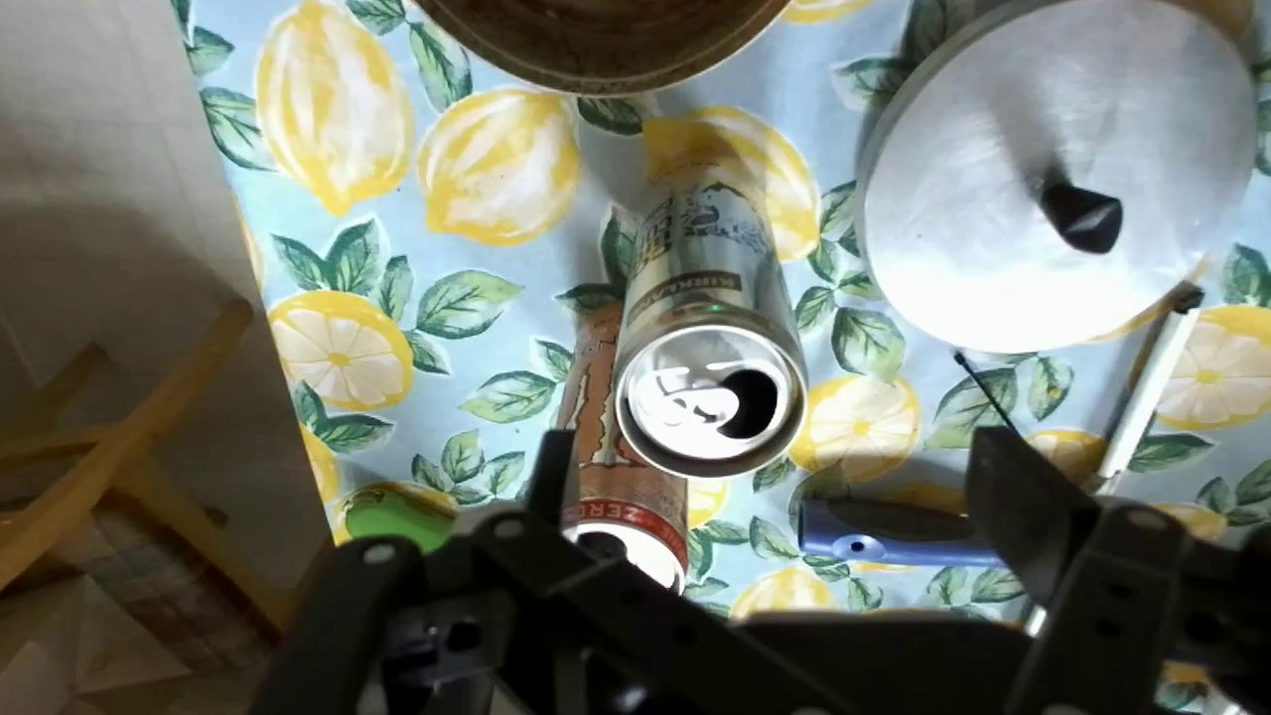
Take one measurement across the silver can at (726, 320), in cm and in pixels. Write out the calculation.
Actual size ≈ 4.9 cm
Edges: (624, 320), (792, 320)
Size in the image = 792 − 624 = 168 px
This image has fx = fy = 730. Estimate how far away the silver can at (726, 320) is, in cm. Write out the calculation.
Depth = focal length × actual size / size in the image = 730 × 4.9 / 168 = 21.3 cm
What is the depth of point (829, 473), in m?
0.419
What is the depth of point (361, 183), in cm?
33.7
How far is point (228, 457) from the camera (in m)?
1.502
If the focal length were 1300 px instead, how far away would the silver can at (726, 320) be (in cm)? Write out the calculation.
Depth = focal length × actual size / size in the image = 1300 × 4.9 / 168 = 37.9 cm
